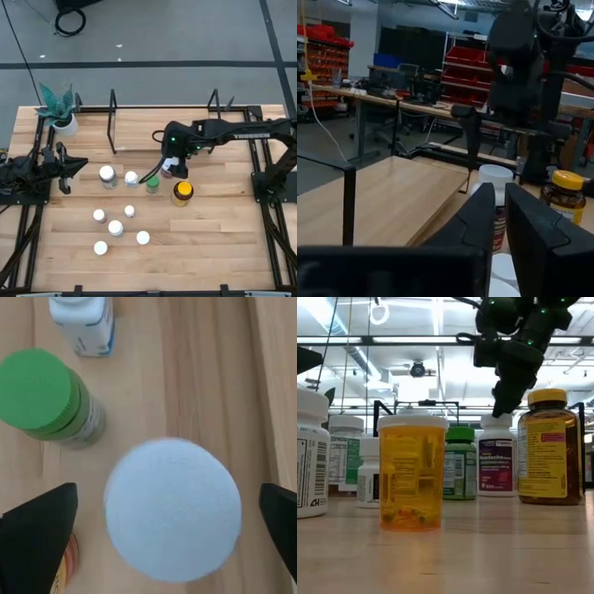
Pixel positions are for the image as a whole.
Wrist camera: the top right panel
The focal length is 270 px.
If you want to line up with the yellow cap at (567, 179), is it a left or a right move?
Right

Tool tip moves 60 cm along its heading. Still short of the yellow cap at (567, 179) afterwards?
No

